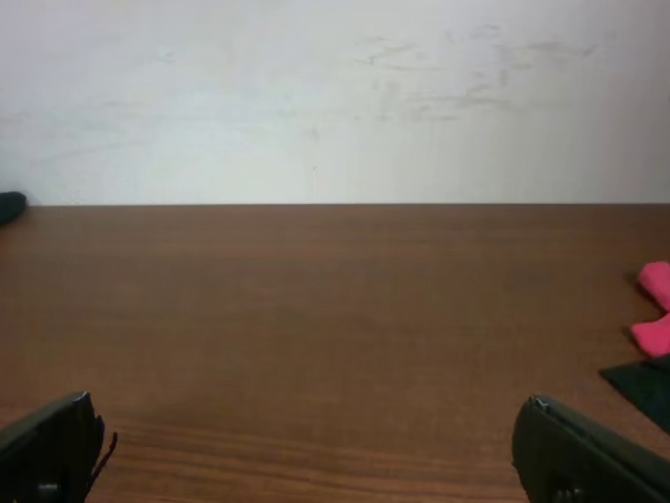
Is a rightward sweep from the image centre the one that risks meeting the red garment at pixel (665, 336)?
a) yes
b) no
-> a
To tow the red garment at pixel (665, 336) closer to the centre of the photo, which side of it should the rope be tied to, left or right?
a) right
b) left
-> b
